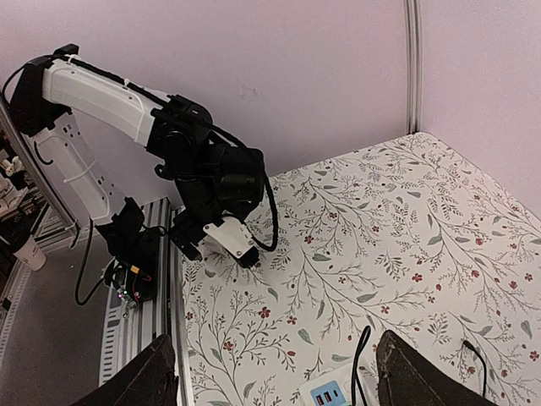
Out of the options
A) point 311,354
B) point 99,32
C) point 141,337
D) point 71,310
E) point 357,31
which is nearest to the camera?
point 311,354

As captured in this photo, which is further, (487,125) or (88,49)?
(487,125)

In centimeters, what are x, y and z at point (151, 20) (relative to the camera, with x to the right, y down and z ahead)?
(-24.3, -36.5, 47.0)

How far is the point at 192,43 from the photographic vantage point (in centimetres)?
52.2

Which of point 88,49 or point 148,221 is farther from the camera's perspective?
point 148,221

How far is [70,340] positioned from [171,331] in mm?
236

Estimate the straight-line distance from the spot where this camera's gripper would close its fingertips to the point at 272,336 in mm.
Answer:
333

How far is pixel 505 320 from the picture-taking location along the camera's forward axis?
1.003 ft

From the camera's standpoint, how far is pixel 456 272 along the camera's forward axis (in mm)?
395

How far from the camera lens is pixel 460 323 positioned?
0.331 metres

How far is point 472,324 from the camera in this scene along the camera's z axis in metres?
0.322

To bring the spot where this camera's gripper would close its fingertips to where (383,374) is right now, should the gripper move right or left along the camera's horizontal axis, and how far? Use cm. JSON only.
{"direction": "right", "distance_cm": 3.8}

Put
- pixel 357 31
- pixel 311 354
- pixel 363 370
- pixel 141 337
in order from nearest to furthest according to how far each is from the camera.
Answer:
1. pixel 363 370
2. pixel 311 354
3. pixel 141 337
4. pixel 357 31

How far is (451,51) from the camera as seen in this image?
1.686 ft

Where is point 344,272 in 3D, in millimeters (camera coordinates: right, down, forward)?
(119, 117, 453)

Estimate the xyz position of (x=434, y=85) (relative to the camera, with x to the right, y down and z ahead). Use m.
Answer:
(0.421, -0.302, 0.626)

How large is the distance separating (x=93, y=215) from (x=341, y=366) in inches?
17.78

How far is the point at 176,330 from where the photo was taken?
425mm

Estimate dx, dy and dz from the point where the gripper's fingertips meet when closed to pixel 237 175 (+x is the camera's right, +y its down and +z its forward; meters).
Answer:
(-0.044, -0.085, 0.261)

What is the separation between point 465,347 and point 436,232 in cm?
22.3

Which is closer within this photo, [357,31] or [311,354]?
[311,354]

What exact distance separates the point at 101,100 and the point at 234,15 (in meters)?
0.361

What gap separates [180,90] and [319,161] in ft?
1.333

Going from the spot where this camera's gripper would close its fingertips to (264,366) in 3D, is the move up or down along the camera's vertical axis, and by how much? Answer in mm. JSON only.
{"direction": "down", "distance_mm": 178}

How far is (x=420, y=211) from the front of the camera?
0.516 metres

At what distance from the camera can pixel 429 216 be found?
1.641 feet

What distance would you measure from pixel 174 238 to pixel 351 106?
0.539m
